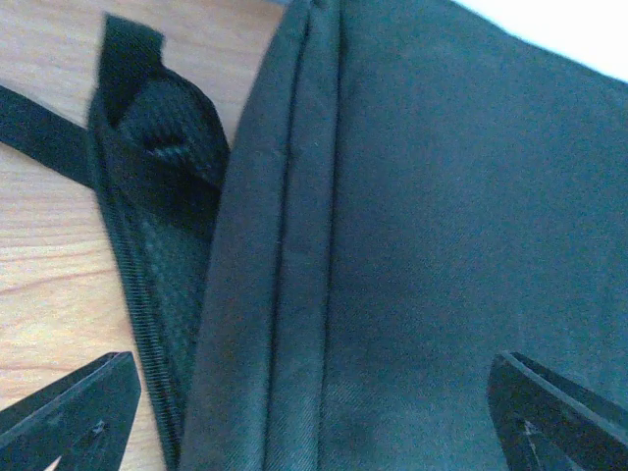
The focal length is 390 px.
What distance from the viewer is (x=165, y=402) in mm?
166

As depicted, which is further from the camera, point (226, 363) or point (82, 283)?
point (82, 283)

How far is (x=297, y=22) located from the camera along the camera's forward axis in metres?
0.174

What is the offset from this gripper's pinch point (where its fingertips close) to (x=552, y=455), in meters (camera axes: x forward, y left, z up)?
(-0.017, -0.049, -0.011)

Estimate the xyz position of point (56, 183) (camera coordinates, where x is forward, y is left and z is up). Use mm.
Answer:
(172, 115, 24)

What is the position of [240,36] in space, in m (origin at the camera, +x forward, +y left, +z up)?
(0.225, 0.041, 0.118)

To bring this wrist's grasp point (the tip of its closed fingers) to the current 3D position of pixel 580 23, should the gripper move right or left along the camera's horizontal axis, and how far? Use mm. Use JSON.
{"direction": "right", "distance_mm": 217}

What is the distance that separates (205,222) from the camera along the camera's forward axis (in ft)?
0.598

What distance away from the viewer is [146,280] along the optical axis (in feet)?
0.559

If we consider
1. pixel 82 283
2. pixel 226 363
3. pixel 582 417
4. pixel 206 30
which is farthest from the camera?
pixel 206 30

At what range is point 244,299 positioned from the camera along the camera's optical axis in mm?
126

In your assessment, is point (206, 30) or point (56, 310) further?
point (206, 30)

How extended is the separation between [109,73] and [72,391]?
140 mm

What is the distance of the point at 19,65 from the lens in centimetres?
17.5

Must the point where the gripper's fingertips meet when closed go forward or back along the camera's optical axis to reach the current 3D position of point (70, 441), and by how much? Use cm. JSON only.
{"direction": "back", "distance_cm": 2.4}

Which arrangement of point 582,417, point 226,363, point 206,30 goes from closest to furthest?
point 582,417, point 226,363, point 206,30

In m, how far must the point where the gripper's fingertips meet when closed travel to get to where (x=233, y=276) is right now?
0.049

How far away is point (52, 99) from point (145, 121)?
46mm

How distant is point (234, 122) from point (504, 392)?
0.597 ft

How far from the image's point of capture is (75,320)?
16.4 centimetres

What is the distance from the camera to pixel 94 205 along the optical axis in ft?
0.578

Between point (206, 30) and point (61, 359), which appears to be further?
point (206, 30)

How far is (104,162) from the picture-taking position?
173mm

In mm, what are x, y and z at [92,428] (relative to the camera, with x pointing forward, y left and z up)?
(79, 45, -39)

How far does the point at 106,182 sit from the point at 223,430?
4.78 inches

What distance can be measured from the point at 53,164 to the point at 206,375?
12.3 cm

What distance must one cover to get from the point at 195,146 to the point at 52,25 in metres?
0.092
